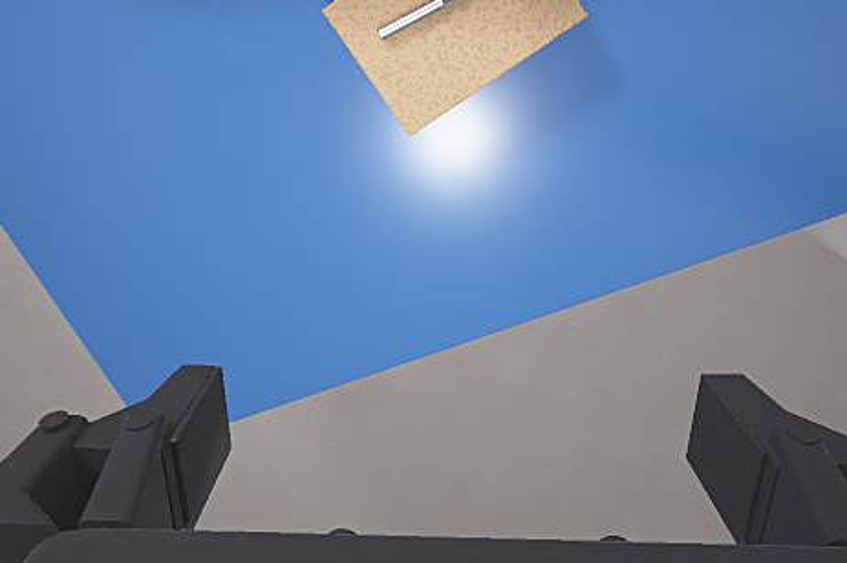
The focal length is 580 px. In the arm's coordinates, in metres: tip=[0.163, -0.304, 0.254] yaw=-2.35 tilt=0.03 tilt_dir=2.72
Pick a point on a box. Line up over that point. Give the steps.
Box: at (467, 24)
Spot straight below the gripper: (434, 137)
Gap right in the picture ≈ 0.017 m
Gap up in the picture ≈ 0.073 m
Picture right, in the arm's axes = (cos(yaw), sin(yaw)) = (cos(-2.35), sin(-2.35)) = (-0.703, -0.711)
Picture up, in the arm's axes = (-sin(yaw), cos(yaw)) = (0.711, -0.703)
Move = gap right × picture right + gap up × picture up = 0.017 × (-0.703, -0.711) + 0.073 × (0.711, -0.703) = (0.040, -0.063) m
New position = tip + move = (0.163, -0.304) + (0.040, -0.063) = (0.203, -0.367) m
Distance to move = √(0.040² + (-0.063)²) = 0.075 m
Lined up to begin with (within 0.02 m)? 0.075 ≥ 0.02, so no
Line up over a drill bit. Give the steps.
Drill bit: at (445, 0)
Spot straight below the gripper: (434, 137)
Gap right in the picture ≈ 0.004 m
Gap up in the picture ≈ 0.084 m
Picture right, in the arm's axes = (cos(yaw), sin(yaw)) = (cos(-2.35), sin(-2.35)) = (-0.703, -0.711)
Picture up, in the arm's axes = (-sin(yaw), cos(yaw)) = (0.711, -0.703)
Move = gap right × picture right + gap up × picture up = 0.004 × (-0.703, -0.711) + 0.084 × (0.711, -0.703) = (0.057, -0.062) m
New position = tip + move = (0.163, -0.304) + (0.057, -0.062) = (0.220, -0.366) m
Distance to move = √(0.057² + (-0.062)²) = 0.084 m
Lined up to begin with (within 0.02 m)? 0.084 ≥ 0.02, so no
